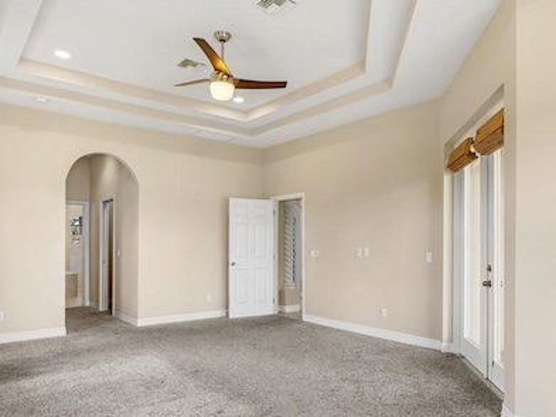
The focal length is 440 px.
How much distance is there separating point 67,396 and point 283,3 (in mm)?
3536

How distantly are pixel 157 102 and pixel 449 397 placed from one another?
15.7 feet

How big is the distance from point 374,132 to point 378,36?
82.7 inches

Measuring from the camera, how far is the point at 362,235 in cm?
580

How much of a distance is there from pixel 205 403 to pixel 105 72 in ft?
12.6

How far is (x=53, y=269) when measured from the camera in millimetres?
5952

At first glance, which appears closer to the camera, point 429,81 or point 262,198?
point 429,81

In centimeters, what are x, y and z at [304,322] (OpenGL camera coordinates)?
(42, -173, -649)

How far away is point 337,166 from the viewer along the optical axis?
6298mm

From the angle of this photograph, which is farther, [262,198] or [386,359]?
[262,198]

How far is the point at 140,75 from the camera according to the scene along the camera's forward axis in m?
5.33

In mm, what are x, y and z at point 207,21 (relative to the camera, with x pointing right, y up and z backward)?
(-572, 1565, -3961)

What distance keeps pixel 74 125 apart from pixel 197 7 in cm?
324

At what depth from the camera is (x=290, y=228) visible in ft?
27.4

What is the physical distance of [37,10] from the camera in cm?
375

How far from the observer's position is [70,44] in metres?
4.59

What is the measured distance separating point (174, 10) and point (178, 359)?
129 inches

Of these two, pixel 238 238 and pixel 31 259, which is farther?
pixel 238 238

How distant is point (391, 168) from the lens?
5.48m

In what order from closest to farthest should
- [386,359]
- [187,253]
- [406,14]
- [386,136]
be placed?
[406,14] → [386,359] → [386,136] → [187,253]

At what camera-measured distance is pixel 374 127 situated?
18.9 feet

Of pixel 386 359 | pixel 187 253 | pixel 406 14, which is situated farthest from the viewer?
pixel 187 253

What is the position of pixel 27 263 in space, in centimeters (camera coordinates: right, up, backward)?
(-306, -71, -581)
